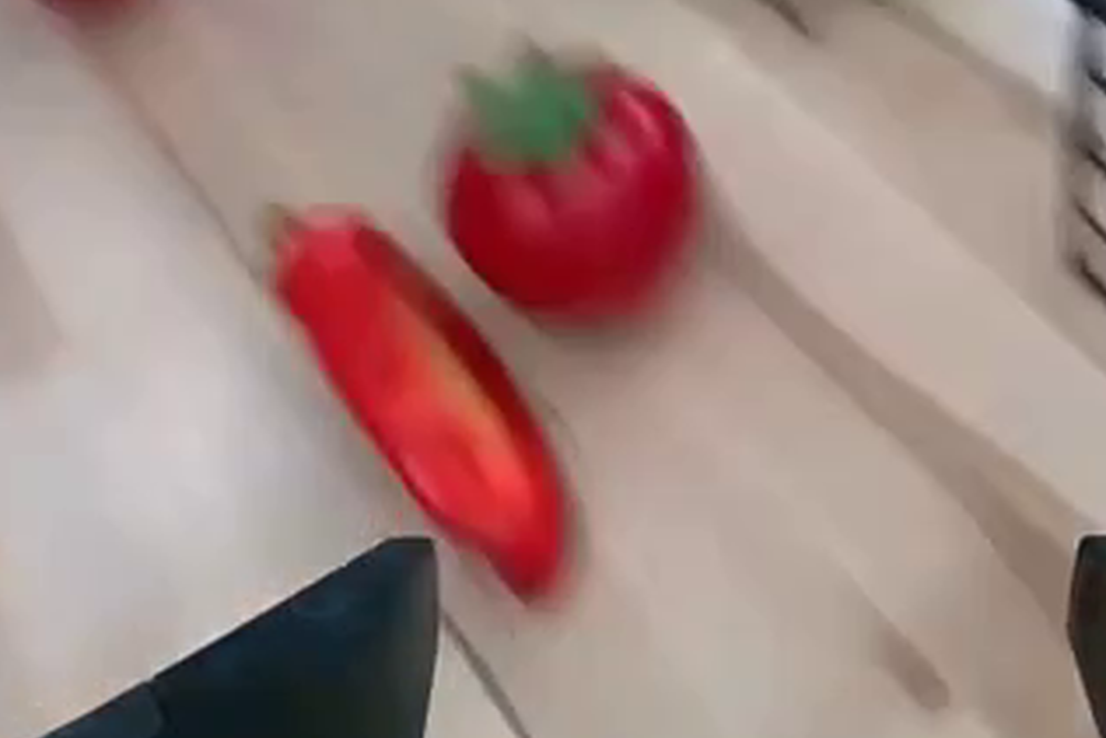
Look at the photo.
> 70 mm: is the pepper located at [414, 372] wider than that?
no
